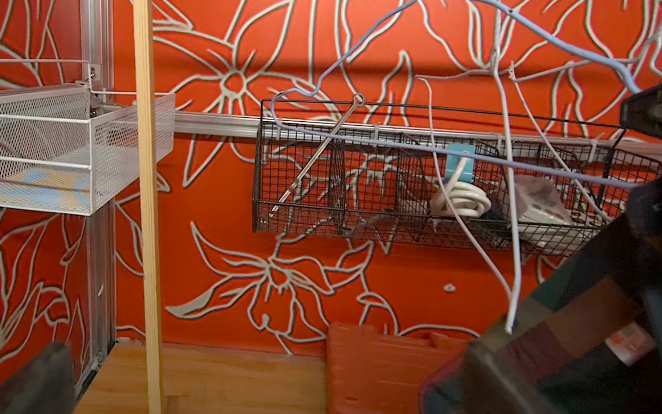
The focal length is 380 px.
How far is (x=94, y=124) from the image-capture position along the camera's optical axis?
0.992 ft

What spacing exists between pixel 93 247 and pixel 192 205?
18.6 centimetres

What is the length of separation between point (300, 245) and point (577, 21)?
1.804 ft

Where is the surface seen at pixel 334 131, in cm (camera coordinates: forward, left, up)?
(57.5, -0.4, 10.8)

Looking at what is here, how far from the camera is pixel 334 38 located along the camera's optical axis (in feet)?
1.932

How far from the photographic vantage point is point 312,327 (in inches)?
29.74

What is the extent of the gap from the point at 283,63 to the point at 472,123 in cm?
32.1

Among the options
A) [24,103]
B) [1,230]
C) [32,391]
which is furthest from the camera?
[1,230]

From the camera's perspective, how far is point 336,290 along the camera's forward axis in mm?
738

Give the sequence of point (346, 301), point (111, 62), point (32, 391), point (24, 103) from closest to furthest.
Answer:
point (32, 391)
point (24, 103)
point (111, 62)
point (346, 301)

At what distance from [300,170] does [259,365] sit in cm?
32.4

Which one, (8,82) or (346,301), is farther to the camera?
(346,301)

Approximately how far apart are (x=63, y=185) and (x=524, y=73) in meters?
0.661

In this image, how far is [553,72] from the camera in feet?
2.118

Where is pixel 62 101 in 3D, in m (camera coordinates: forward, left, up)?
(0.451, 0.359, 0.129)

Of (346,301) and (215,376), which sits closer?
(215,376)

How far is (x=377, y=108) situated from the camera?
0.634 m

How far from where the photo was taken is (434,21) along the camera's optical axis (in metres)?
0.598

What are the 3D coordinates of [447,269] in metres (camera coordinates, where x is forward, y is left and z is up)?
(0.746, -0.198, -0.095)

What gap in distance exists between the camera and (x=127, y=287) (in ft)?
2.279

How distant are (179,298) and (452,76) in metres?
0.599

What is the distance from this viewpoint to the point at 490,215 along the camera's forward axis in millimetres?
611

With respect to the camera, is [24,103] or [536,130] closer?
[24,103]
